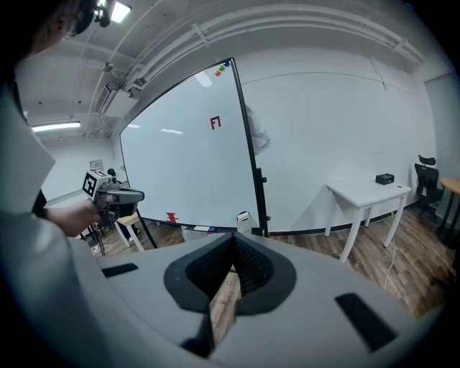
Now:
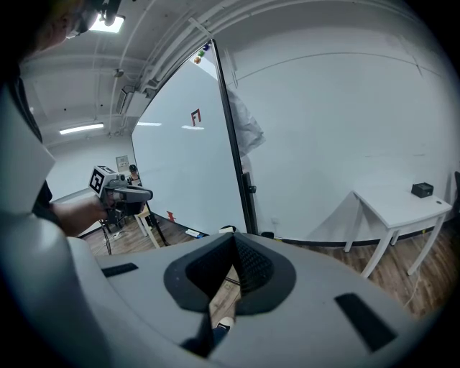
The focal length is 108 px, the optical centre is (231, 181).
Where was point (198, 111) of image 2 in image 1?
[217, 118]
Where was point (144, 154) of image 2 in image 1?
[139, 155]
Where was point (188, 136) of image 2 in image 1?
[205, 138]
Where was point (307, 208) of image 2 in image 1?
[290, 202]
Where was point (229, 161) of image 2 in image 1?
[246, 159]
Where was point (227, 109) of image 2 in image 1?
[246, 120]
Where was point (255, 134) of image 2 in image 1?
[265, 140]
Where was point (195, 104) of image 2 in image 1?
[215, 112]
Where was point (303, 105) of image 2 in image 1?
[284, 116]
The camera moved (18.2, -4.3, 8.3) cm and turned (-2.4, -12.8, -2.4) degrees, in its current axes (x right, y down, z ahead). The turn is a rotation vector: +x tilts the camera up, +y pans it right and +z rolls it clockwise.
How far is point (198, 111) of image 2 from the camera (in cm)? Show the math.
In image 1: (217, 118)
Lens distortion: too large to triangulate
Depth ≈ 37.3 cm
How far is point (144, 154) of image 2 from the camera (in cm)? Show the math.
In image 1: (139, 155)
Lens distortion: too large to triangulate
Depth ≈ 76.8 cm
